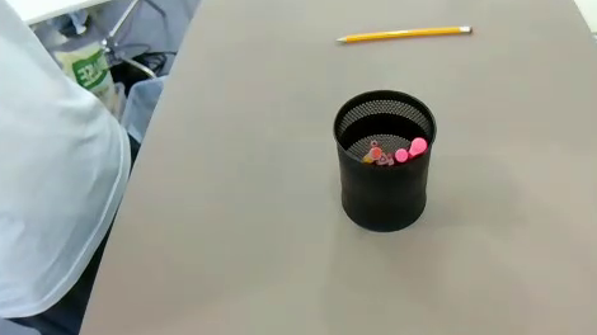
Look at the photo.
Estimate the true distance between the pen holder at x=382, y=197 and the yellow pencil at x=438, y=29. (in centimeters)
About 31.4 cm
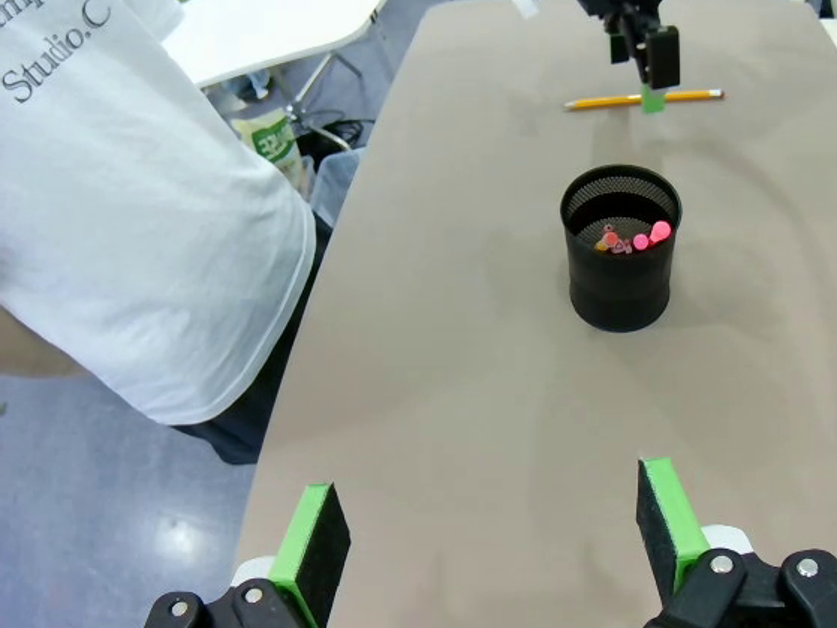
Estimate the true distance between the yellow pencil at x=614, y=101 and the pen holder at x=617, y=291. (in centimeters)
About 29.0 cm
